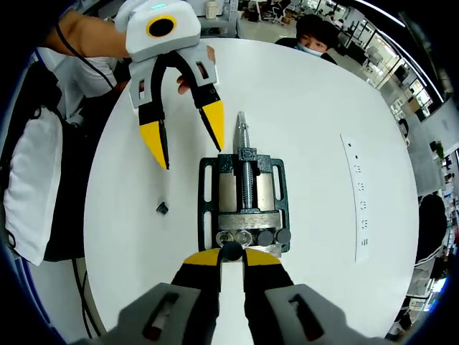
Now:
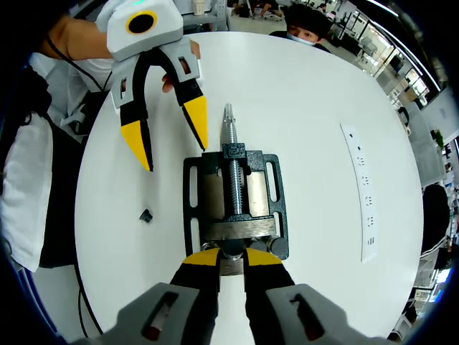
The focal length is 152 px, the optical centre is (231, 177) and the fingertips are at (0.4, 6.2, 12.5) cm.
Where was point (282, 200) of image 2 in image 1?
[285, 199]
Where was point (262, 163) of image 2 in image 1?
[269, 166]
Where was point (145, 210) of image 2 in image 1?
[162, 203]
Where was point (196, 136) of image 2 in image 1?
[213, 138]
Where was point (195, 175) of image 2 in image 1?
[210, 173]
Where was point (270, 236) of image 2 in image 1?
[275, 228]
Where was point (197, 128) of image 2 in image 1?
[215, 130]
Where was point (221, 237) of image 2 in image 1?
[234, 227]
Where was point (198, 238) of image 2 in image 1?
[210, 231]
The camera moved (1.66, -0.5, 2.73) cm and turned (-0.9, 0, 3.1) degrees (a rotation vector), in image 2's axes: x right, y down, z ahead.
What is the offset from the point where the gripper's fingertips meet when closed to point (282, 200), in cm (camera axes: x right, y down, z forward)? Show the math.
Same point in image 1: (285, 199)
Lens distortion: small
With the camera's turn undone = (285, 199) rotated by (0.9, 0, -3.1) degrees = (286, 194)
Parallax in y = 194 − 200 = -6 px, too small to triangulate
Estimated depth ≈ 20.0 cm
Right of the camera ≈ 6.9 cm
Down from the camera ≈ 3.1 cm
Offset = (right, down, depth) − fingertips = (6.9, 3.1, 20.0) − (0.4, 6.2, 12.5) = (6.5, -3.1, 7.5) cm
Is that point where the fingertips would close? no
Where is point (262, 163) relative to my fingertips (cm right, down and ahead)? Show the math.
Same point in image 1: (269, 166)
Lens distortion: small
With the camera's turn undone = (269, 166) rotated by (0.9, 0, -3.1) degrees = (268, 162)
Parallax in x = 268 − 262 = 6 px, too small to triangulate
Estimated depth ≈ 19.6 cm
Right of the camera = (x − centre x) × depth ÷ focal length = (262 − 231) × 19.6 ÷ 152 = 4.0 cm
Down from the camera = (y − centre y) × depth ÷ focal length = (163 − 177) × 19.6 ÷ 152 = -1.8 cm
Offset = (right, down, depth) − fingertips = (4.0, -1.8, 19.6) − (0.4, 6.2, 12.5) = (3.6, -8.0, 7.1) cm
Is that point where the fingertips would close? no
